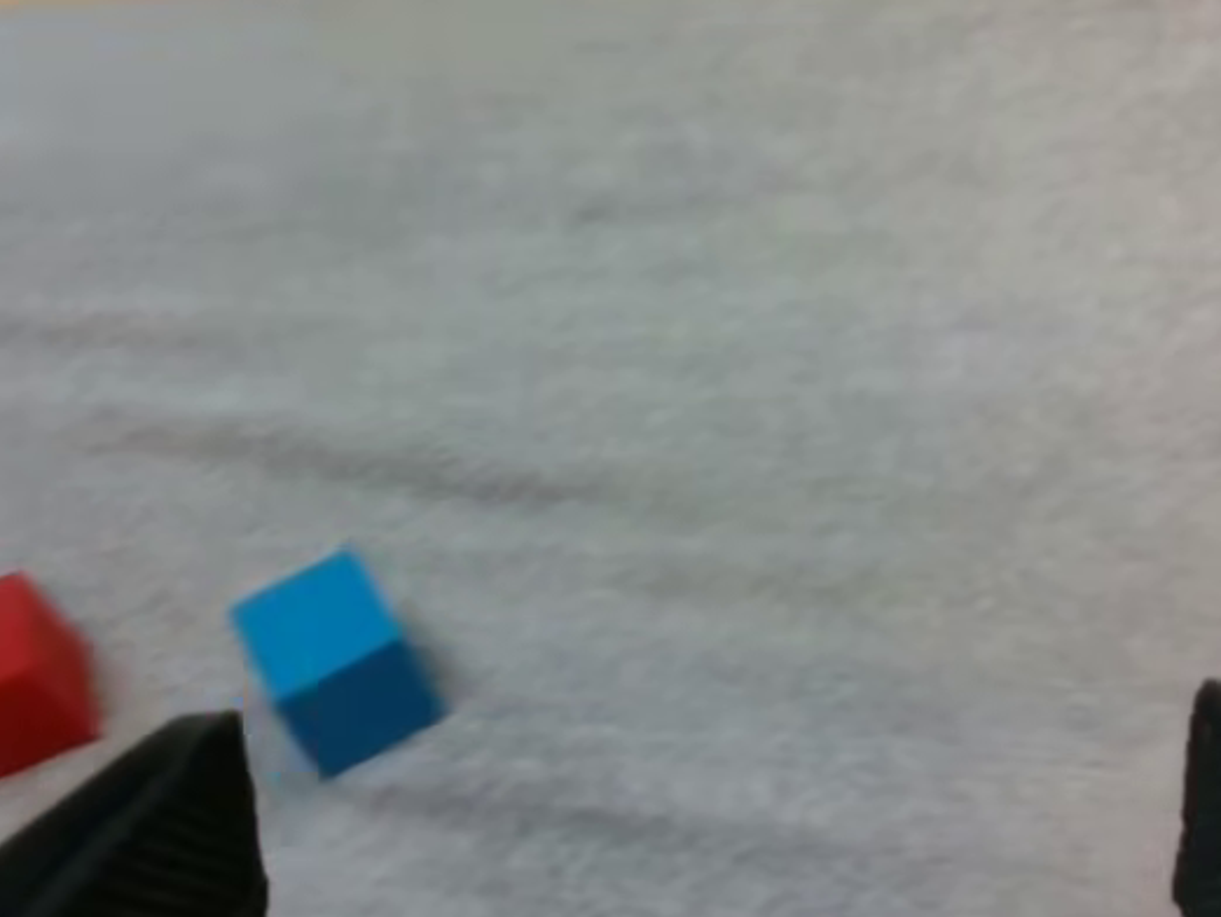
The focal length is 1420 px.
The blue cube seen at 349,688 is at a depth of 38.2cm.
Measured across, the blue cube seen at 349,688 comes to 3.7cm.
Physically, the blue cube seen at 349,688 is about 5.6cm in length.
